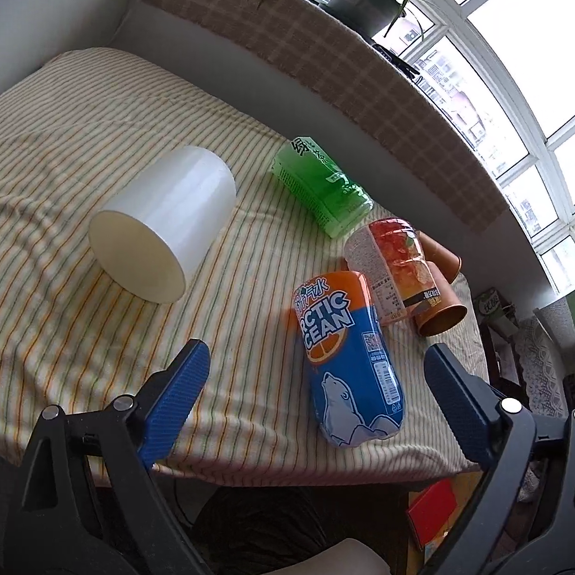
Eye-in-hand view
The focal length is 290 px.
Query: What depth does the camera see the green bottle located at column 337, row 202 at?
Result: Somewhere near 11.8 inches.
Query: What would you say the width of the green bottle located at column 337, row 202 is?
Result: About 2.3 inches across.
